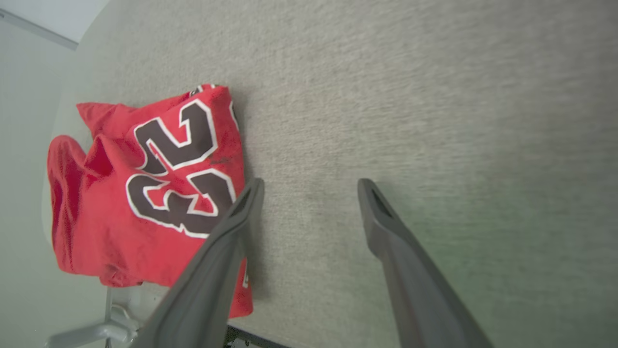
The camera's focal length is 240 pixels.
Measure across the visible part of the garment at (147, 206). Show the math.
Physical span ≈ 13.6 cm
Edges: (141, 107), (153, 282)
Span in the image = √((153 - 141)² + (282 - 107)²) = 175 px
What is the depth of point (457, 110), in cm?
10.2
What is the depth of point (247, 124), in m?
0.16
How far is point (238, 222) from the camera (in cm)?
8.0
